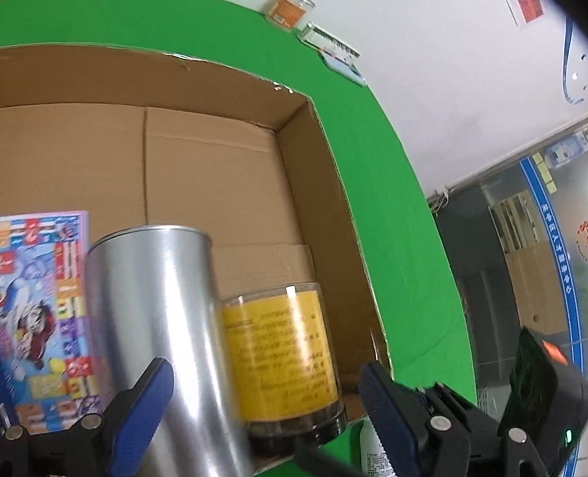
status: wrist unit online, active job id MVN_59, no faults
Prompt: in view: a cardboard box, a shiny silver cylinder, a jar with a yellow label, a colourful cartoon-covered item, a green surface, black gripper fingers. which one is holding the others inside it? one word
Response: box

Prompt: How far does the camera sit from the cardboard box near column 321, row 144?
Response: 12.4 inches

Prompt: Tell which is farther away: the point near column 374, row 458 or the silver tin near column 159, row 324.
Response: the point near column 374, row 458

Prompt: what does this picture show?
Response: an open cardboard box on a green surface with a silver cylinder, a yellow-labelled jar and a colourful cartoon-covered item inside, and black gripper fingers in front.

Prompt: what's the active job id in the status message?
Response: the active job id is MVN_59.

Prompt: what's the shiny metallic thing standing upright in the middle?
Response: a plain silver cylinder

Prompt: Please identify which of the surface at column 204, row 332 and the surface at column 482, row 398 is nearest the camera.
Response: the surface at column 204, row 332

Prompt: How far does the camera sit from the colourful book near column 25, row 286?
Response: 4.7 inches

